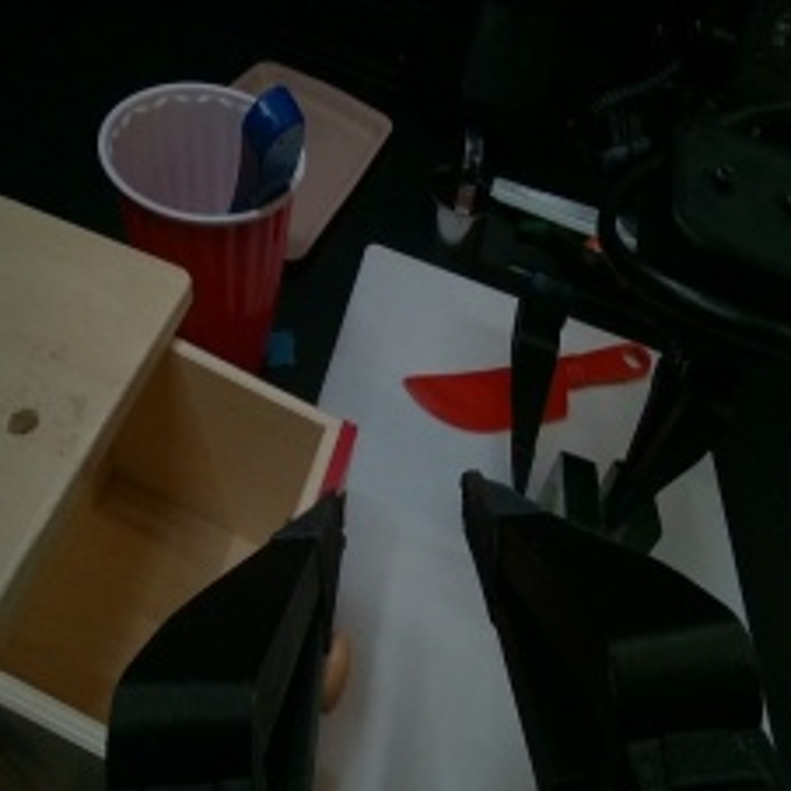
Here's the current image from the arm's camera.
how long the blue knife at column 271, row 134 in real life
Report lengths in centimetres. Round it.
5

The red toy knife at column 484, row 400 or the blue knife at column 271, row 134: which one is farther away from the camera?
red toy knife

